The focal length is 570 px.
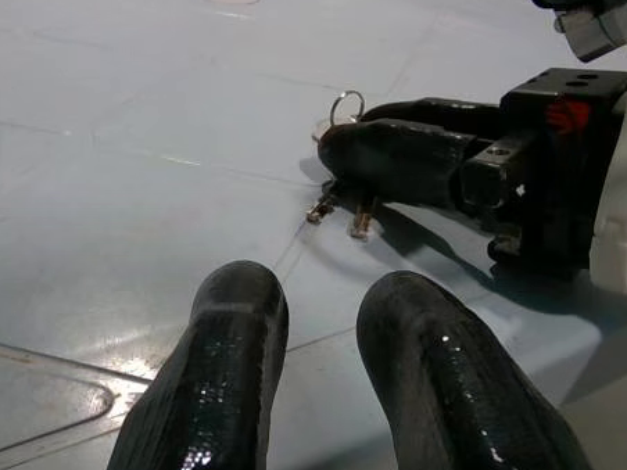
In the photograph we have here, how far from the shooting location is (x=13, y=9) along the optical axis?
35.6 cm

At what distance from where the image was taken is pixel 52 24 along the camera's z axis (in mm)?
343

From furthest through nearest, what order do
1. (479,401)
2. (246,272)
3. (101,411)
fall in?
(101,411) → (246,272) → (479,401)

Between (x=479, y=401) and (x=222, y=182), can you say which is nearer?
(x=479, y=401)

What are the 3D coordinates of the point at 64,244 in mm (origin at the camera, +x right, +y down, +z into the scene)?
(-79, 3, 173)

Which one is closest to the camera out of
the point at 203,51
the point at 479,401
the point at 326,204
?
the point at 479,401

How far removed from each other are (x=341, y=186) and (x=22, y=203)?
0.384ft

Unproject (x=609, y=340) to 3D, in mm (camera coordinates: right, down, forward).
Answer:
(92, 33, 180)

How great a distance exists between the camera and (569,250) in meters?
0.170

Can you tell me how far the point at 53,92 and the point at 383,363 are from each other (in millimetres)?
235

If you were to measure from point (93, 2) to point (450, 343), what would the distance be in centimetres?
40.9

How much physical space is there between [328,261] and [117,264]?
2.65 inches

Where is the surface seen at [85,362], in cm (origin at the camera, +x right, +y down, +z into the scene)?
(-5.8, 3.2, 13.7)

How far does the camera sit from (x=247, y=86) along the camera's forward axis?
300 millimetres

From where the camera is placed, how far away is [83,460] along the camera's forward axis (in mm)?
116

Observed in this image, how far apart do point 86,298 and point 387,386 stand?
0.099m

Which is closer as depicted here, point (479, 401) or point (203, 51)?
point (479, 401)

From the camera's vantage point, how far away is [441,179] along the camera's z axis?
0.602ft

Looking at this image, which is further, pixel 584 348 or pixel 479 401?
pixel 584 348

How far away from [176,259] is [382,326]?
0.099m

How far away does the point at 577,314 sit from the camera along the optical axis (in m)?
0.183

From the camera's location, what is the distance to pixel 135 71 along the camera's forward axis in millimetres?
298

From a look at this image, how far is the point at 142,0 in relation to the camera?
1.352ft
